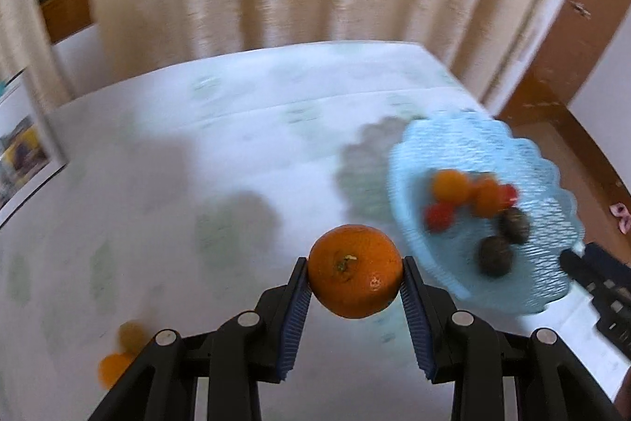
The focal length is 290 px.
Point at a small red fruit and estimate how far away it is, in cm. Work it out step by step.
Location: (439, 214)
Opposite edges: (438, 202), (441, 231)
Apparent size = √((441 − 438)² + (231 − 202)²) = 29 px
Actual size ≈ 2.6 cm
Distance from the camera = focal length × actual size / apparent size = 290 × 2.6 / 29 = 26.0 cm
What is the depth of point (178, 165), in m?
0.252
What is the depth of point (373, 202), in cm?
27.1
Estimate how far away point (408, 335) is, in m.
0.206
